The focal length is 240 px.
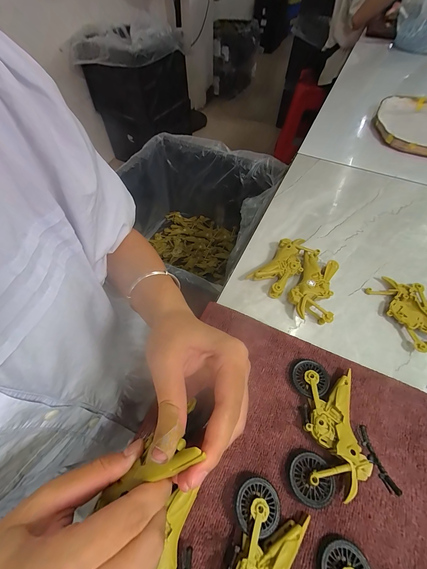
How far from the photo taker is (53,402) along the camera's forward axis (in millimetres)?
217

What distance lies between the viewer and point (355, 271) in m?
0.336

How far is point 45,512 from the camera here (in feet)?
0.428

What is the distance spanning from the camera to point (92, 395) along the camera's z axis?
10.44 inches

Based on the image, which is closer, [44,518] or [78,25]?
[44,518]

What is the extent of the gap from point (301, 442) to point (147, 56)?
153.9 centimetres

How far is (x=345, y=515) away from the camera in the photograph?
0.198 metres

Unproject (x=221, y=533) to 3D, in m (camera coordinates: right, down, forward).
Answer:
(0.006, 0.201, 0.193)

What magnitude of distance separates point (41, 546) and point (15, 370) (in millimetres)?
109

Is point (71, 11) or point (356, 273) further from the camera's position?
point (71, 11)

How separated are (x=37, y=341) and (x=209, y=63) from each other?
9.483 feet

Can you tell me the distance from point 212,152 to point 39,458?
28.38 inches

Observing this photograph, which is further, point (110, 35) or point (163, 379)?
point (110, 35)

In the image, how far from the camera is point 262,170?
2.070 ft

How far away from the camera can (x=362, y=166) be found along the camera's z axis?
1.563 ft

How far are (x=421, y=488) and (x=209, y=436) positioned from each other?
0.707ft

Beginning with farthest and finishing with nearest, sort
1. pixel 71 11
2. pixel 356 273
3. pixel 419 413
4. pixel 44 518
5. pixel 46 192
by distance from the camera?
pixel 71 11 > pixel 356 273 > pixel 419 413 > pixel 46 192 > pixel 44 518

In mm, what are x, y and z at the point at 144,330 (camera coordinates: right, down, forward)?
(-123, 82, 427)

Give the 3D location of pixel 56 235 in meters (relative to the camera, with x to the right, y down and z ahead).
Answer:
(-0.124, -0.039, 0.190)

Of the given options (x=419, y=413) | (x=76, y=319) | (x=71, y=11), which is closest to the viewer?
(x=76, y=319)

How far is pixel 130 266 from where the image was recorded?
27.7 centimetres

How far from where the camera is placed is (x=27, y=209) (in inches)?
6.52

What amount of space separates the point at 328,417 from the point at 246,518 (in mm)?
107
